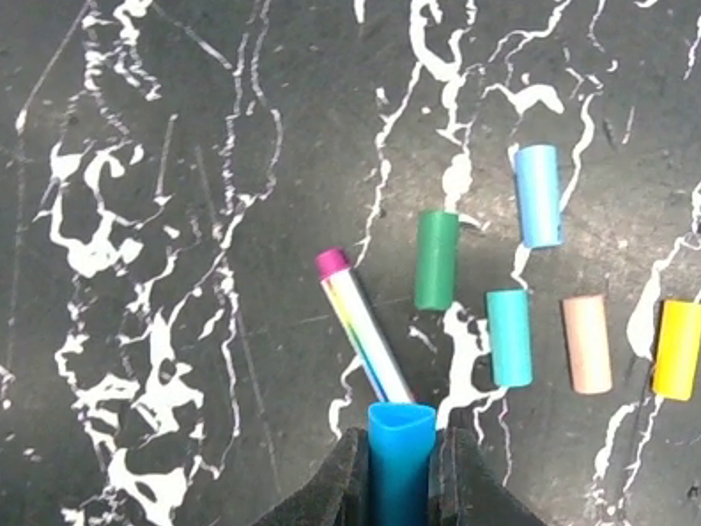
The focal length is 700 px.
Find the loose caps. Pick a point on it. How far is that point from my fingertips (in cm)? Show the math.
Where the fingertips would meet: at (407, 441), depth ~ 14.9 cm
Loose caps: at (586, 344), depth ~ 21.8 cm
Ahead = object depth - fingertip depth = 21.8 - 14.9 = 6.9 cm
Right of the fingertips ~ 5.2 cm
Down from the fingertips ~ -2.2 cm
Straight-line distance = sqrt(ahead**2 + right**2 + down**2) = sqrt(6.9**2 + 5.2**2 + (-2.2)**2) = 8.9 cm
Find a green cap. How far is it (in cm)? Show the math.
Pixel: (439, 257)
Edges: (432, 311), (439, 210)
Apparent size = sqrt((439 - 432)**2 + (311 - 210)**2) = 101 px
Real size ~ 3.1 cm
Depth = focal length * real size / apparent size = 700 * 3.1 / 101 = 21.5 cm
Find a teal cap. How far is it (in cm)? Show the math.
Pixel: (510, 335)
Edges: (506, 291), (511, 388)
Apparent size = sqrt((511 - 506)**2 + (388 - 291)**2) = 97 px
Real size ~ 3.1 cm
Depth = focal length * real size / apparent size = 700 * 3.1 / 97 = 22.4 cm
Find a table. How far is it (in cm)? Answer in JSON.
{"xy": [92, 108], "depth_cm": 22.2}
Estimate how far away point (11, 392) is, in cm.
23.6
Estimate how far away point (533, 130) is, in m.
0.218
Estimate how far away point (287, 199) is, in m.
0.223
